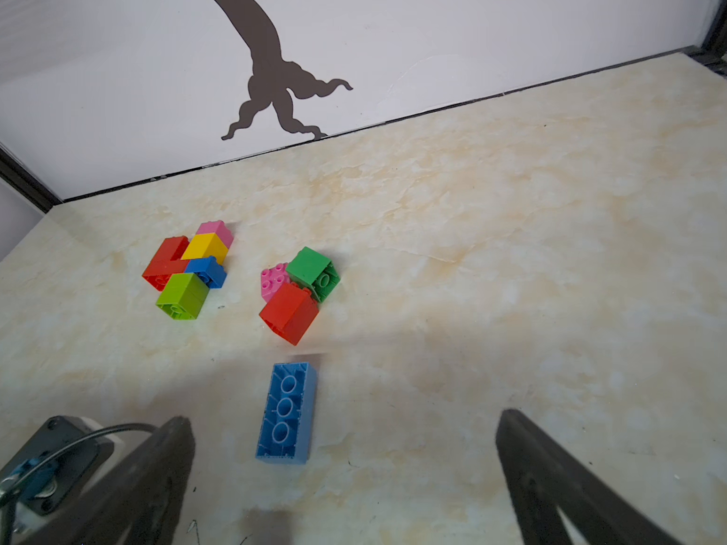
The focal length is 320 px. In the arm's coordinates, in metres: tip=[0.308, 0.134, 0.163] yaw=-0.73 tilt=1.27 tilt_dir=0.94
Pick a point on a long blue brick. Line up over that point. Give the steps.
Long blue brick: pixel (287, 413)
Going straight down, the gripper lands at: (421, 518)
Error right in the image ≈ -0.094 m
Error up in the image ≈ 0.063 m
Image right, in the arm's axes = (cos(yaw), sin(yaw)) = (cos(-0.73), sin(-0.73)) = (0.745, -0.667)
Image up, in the arm's axes = (-sin(yaw), cos(yaw)) = (0.667, 0.745)
Move = error right · image right + error up · image up = -0.094 · (0.745, -0.667) + 0.063 · (0.667, 0.745) = (-0.028, 0.110) m
Target = tip + move = (0.308, 0.134) + (-0.028, 0.110) = (0.280, 0.244) m
Length of the move = √((-0.028)² + 0.110²) = 0.114 m
Lined up before the move (within 0.02 m)? 0.114 ≥ 0.02, so no
